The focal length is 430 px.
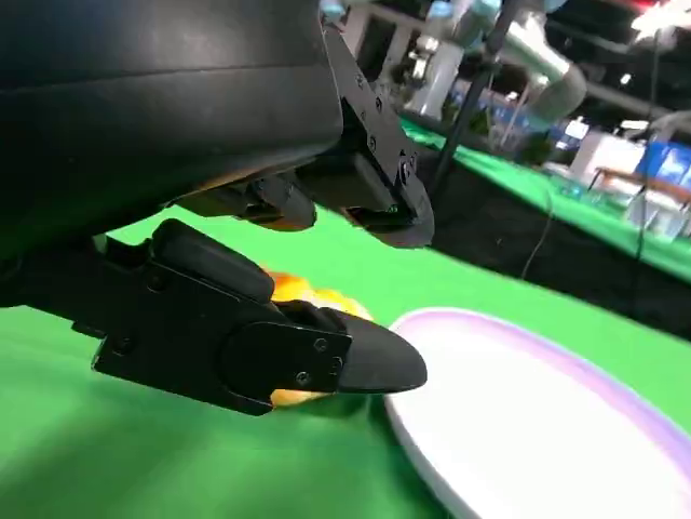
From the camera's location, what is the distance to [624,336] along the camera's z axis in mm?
458

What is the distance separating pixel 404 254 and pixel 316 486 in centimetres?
33.3

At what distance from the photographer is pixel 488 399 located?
0.831ft

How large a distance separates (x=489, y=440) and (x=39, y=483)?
7.55 inches

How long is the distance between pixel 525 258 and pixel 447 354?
0.627 meters

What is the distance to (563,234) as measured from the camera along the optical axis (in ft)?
2.642

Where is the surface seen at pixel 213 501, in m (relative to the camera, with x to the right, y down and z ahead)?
(-0.047, 0.082, 0.144)

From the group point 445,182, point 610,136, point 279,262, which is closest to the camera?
point 279,262

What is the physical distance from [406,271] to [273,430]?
265 millimetres

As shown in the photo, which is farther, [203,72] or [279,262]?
[279,262]

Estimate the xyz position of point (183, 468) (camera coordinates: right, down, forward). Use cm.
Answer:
(-6.0, 7.5, 15.1)

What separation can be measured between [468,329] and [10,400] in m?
0.254

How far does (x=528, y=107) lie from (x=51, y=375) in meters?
1.622

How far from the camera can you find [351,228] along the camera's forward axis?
49.6 centimetres

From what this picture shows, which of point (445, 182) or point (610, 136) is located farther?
point (610, 136)

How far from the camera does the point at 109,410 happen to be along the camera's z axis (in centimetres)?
16.2

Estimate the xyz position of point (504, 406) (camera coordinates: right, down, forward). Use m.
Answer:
(0.091, 0.086, 0.251)

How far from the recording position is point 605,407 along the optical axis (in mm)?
278

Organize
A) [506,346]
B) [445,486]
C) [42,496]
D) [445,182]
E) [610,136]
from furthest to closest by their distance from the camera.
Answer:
[610,136] → [445,182] → [506,346] → [445,486] → [42,496]

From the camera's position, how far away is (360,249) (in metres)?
0.439

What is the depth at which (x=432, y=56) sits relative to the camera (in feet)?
4.606

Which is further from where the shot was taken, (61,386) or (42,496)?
(61,386)

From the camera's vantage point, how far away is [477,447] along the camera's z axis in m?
0.211
